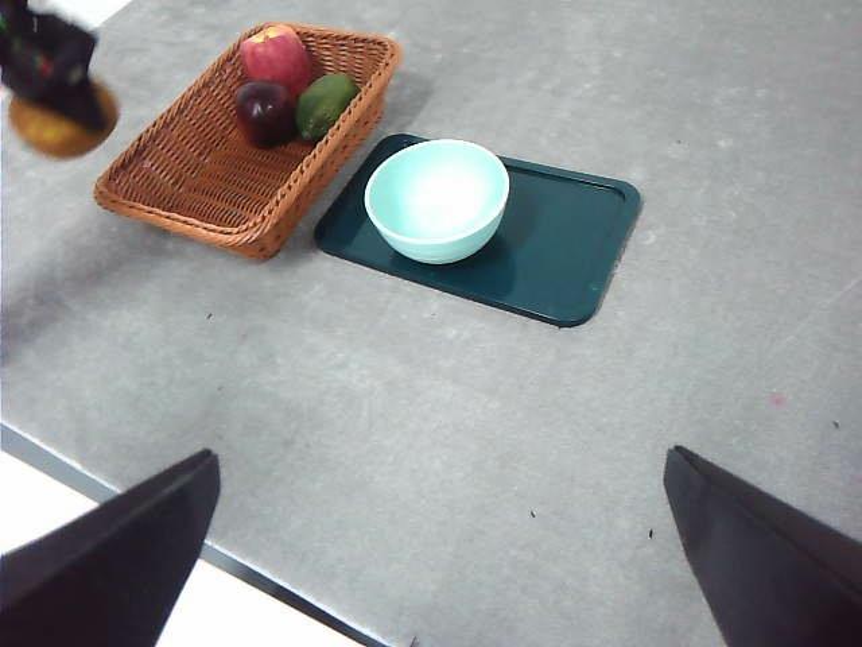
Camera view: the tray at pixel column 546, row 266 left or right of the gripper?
Right

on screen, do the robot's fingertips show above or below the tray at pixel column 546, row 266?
Below

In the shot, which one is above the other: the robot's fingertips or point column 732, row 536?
The robot's fingertips

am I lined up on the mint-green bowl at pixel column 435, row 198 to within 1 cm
No

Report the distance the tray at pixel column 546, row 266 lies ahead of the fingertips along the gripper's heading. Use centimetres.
About 39.0 cm

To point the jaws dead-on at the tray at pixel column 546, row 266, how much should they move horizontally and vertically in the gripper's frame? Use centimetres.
Right: 8.8 cm / down: 6.9 cm

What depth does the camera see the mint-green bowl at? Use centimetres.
About 54.9 cm

